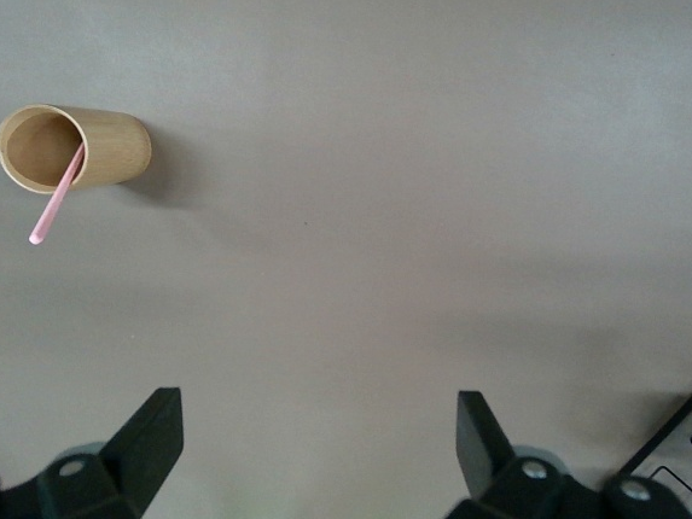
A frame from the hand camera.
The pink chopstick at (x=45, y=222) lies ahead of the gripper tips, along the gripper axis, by 0.21 m.
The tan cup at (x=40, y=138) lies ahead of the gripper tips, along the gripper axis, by 0.31 m.
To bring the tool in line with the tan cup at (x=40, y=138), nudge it left.
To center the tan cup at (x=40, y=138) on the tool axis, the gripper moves 0.30 m left and 0.12 m up.
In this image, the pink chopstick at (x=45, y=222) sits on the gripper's left.
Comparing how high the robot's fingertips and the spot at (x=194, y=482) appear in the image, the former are higher.
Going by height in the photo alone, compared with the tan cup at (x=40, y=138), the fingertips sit lower.
